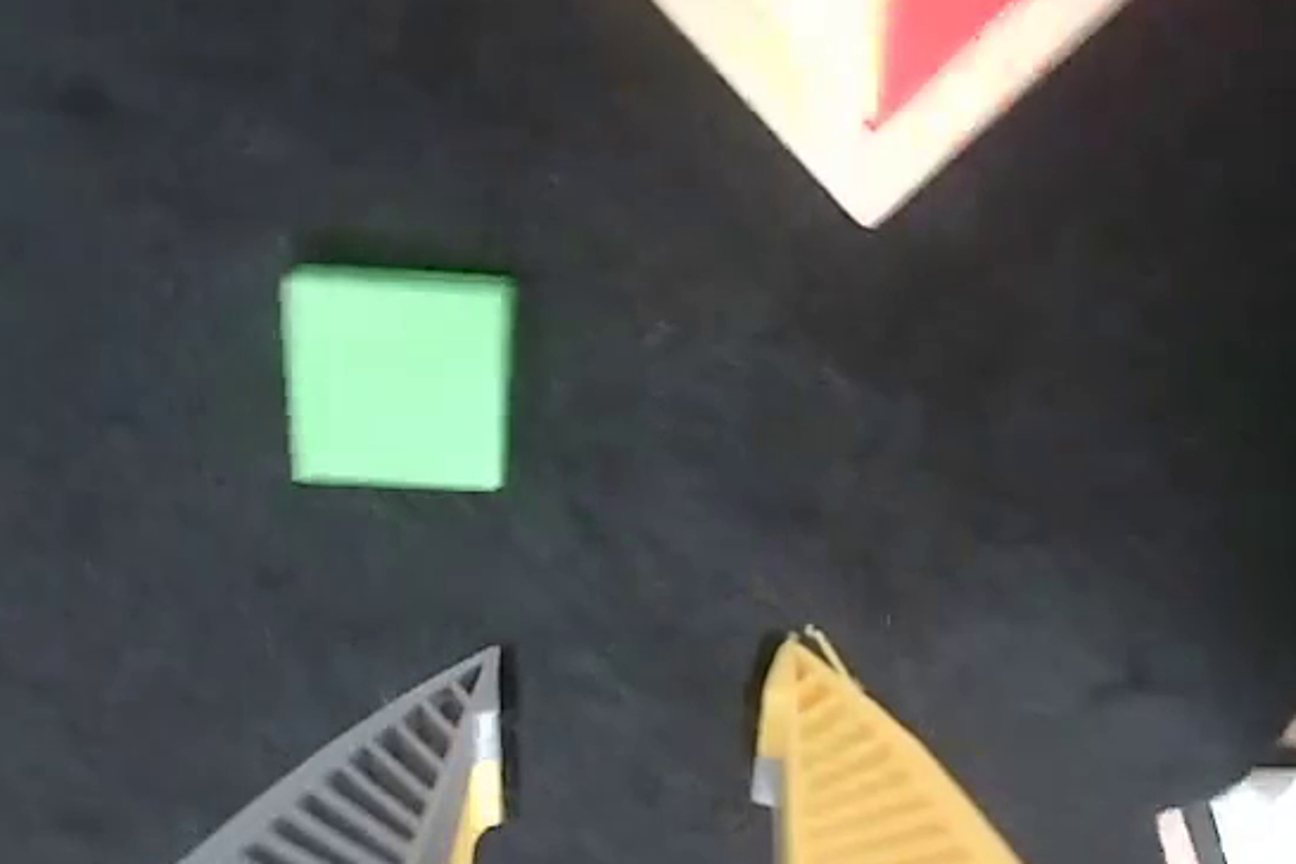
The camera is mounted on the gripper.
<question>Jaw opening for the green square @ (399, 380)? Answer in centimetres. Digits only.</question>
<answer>3.7</answer>
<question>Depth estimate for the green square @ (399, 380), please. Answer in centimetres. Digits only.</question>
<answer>17.5</answer>
